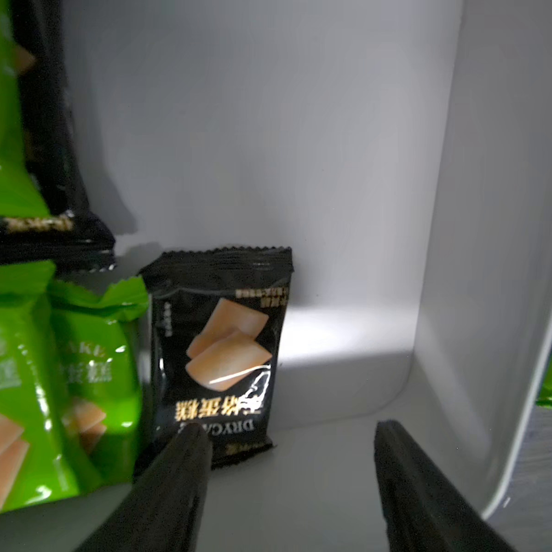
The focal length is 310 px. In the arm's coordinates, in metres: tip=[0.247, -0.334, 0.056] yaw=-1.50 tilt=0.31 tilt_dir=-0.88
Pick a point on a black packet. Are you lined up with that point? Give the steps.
Black packet: pixel (219, 354)
Going straight down, the gripper lands at: (268, 400)
Gap right in the picture ≈ -0.017 m
Gap up in the picture ≈ 0.020 m
Picture right, in the arm's axes = (cos(yaw), sin(yaw)) = (cos(-1.50), sin(-1.50)) = (0.071, -0.997)
Picture up, in the arm's axes = (-sin(yaw), cos(yaw)) = (0.997, 0.071)
Move = gap right × picture right + gap up × picture up = -0.017 × (0.071, -0.997) + 0.020 × (0.997, 0.071) = (0.019, 0.018) m
New position = tip + move = (0.247, -0.334) + (0.019, 0.018) = (0.266, -0.316) m
Length of the move = √(0.019² + 0.018²) = 0.026 m
Lined up (within 0.02 m)? 0.026 ≥ 0.02, so no
